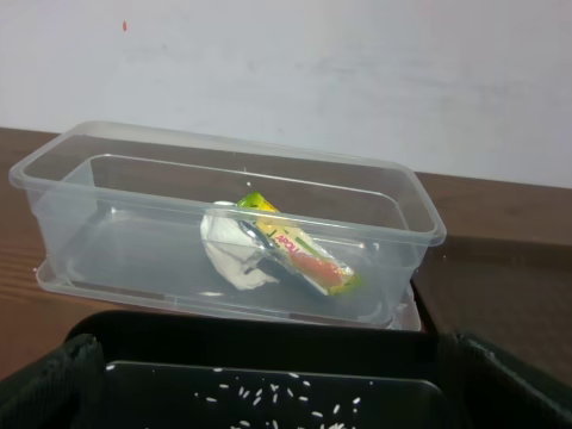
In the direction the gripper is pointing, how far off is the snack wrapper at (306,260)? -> 17.6 cm
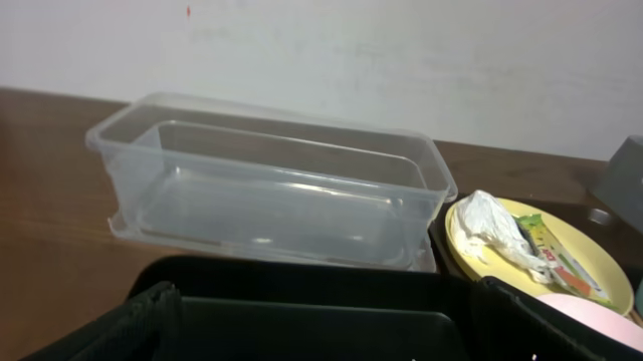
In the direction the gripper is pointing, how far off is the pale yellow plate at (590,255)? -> 22.2 cm
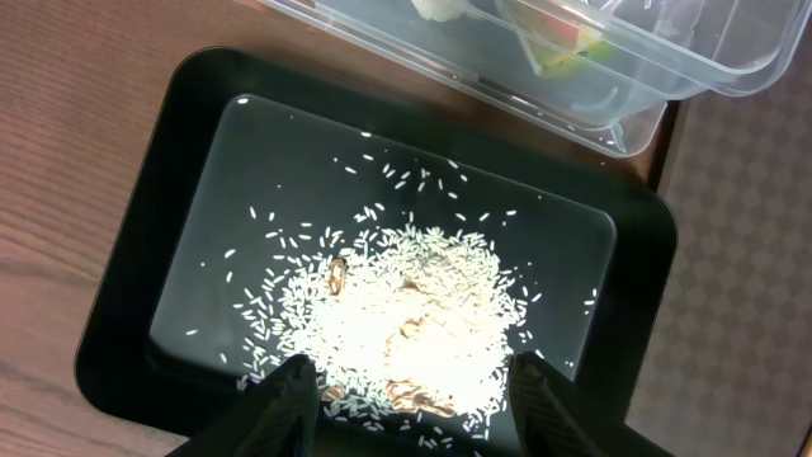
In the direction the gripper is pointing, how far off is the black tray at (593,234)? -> 15.5 cm
